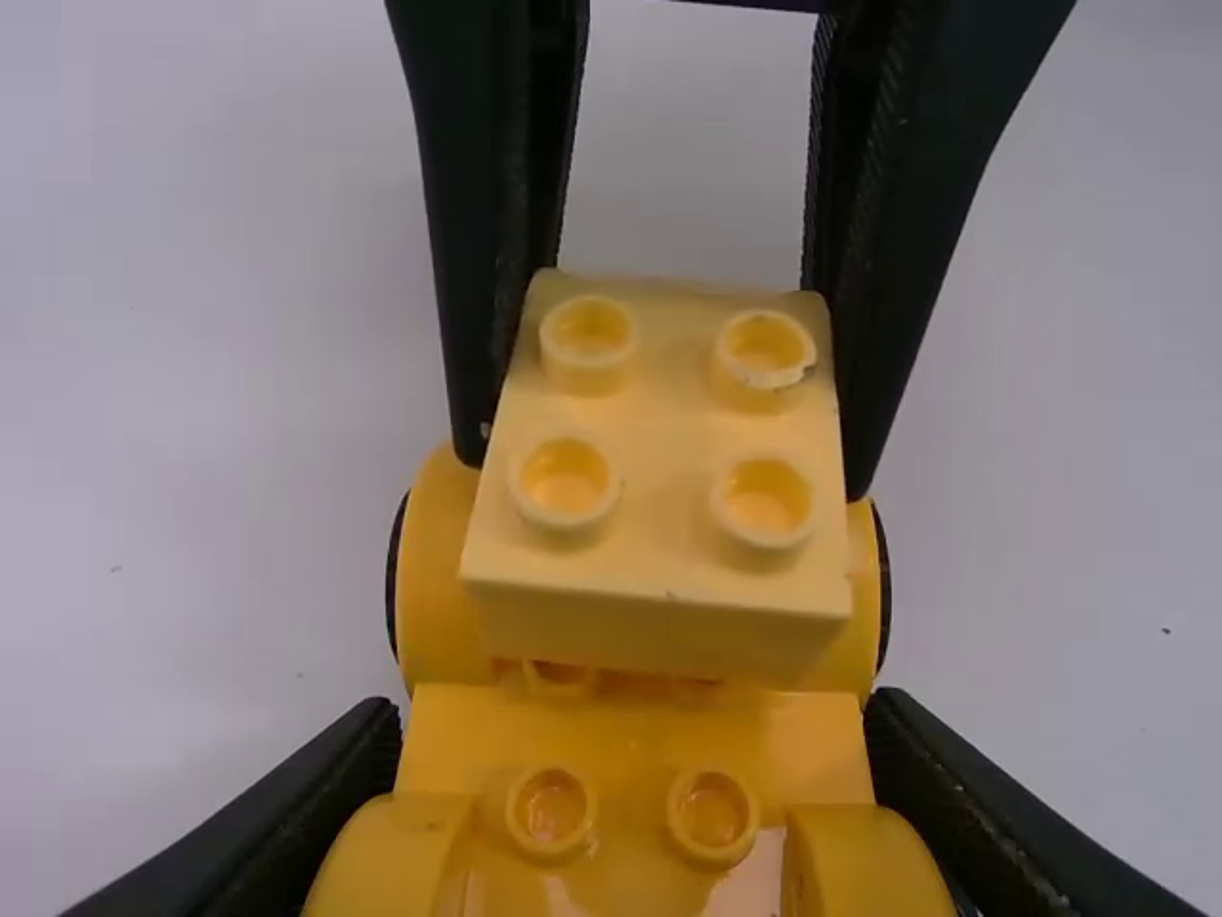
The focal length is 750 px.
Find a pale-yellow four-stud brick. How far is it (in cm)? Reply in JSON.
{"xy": [659, 423], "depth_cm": 7.3}
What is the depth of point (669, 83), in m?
0.212
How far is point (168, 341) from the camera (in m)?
0.146
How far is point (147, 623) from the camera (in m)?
0.111
